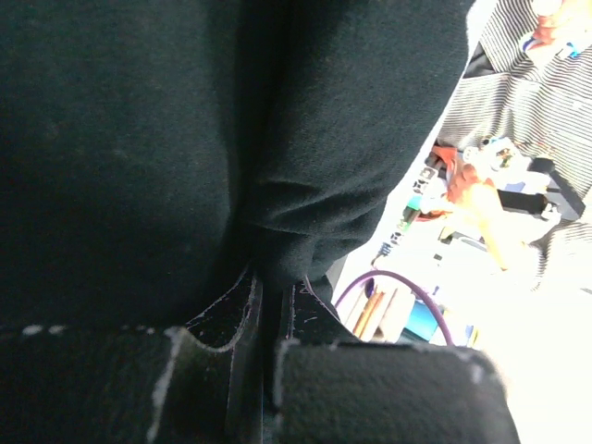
the depth at the spot at pixel [283, 140]? Reply in plain English.
It's 0.102 metres away.
How distant is the spot at pixel [283, 140] from the spot at pixel [229, 220]? Reply in plain English.
The distance is about 0.034 metres.
what depth is the spot at pixel [104, 30] at
Reply in plain English.
Estimated at 0.060 metres.
The spot at pixel [243, 331] — depth? Reply in plain English.
It's about 0.078 metres away.
Is the distance from the camera to the spot at pixel [293, 187] smaller than the distance from the camera to the spot at pixel [139, 111]?
nope
Give me the range from the camera to the spot at pixel [229, 220]. Reply in plain English.
Approximately 0.119 metres.
How far away from the viewer does the spot at pixel [164, 140] sit? Reply in plain English.
It's 0.081 metres away.
Distance between the spot at pixel [293, 187] and the spot at pixel [104, 30] please
Reply in plain English.
About 0.062 metres apart.
